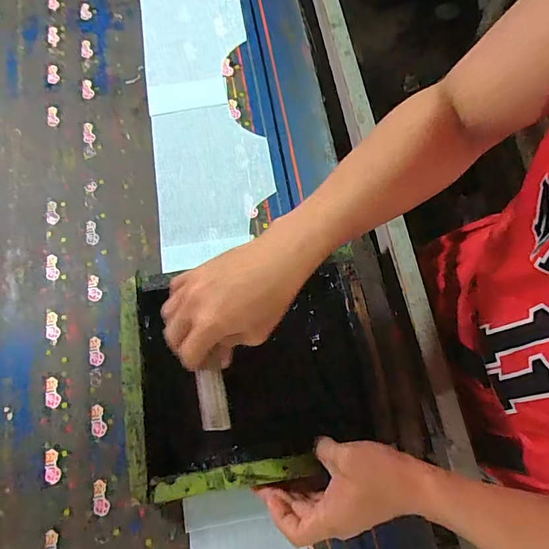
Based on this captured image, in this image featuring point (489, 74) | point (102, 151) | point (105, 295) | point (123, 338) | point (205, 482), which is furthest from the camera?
point (102, 151)

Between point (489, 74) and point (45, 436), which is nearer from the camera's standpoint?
point (489, 74)

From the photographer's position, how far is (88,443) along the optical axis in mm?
458

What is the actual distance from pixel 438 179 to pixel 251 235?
0.23 meters

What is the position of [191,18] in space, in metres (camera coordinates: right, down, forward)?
(-0.124, -0.385, 0.635)

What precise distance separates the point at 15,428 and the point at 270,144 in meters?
0.46

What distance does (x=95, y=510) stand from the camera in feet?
1.43

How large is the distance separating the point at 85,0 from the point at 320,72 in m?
0.38

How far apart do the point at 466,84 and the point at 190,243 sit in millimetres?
333

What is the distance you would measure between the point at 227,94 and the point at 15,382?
45.1 centimetres

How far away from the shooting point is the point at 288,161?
1.850 feet

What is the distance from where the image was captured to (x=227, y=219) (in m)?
0.53

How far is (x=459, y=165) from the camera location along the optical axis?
15.64 inches

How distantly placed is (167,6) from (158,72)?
125 millimetres

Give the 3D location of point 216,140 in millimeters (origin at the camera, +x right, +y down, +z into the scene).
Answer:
(-78, -180, 567)

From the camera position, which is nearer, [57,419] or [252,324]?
[252,324]

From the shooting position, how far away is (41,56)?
2.045 ft

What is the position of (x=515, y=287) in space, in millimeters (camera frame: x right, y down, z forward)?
(220, 12, 385)

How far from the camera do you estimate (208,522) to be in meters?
0.43

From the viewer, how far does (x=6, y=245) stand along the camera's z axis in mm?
532

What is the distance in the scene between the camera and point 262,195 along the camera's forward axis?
0.54 meters

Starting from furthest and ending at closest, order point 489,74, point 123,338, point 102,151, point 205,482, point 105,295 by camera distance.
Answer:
point 102,151 → point 105,295 → point 123,338 → point 205,482 → point 489,74

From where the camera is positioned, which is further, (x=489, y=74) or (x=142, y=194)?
(x=142, y=194)
